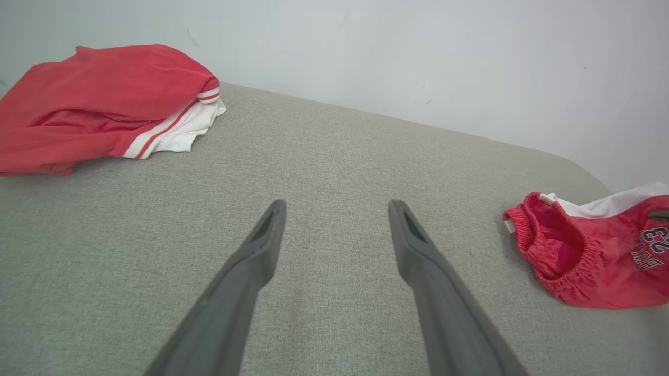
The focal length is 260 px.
the depth at the cushion @ column 335, row 157 (mm)? Leave out the unit.
315
Tell me the distance between the red shorts @ column 594, row 262 and the cushion @ column 335, row 157. Answer in mm. Leave out the unit.
281
Who's closer to the camera, pixel column 567, row 48 or the red shorts @ column 594, row 262?
red shorts @ column 594, row 262
Distance from camera to pixel column 115, row 153: does it exceed 100mm?
Yes.
Looking at this photo, what's the depth of pixel column 620, row 176 (mm)? Leave out the unit.
882
distance camera pixel column 364, row 19
Answer in mm. Leave out the unit.
517
From the camera, how far is pixel column 47, row 307 (mm)? Leave out the unit.
152
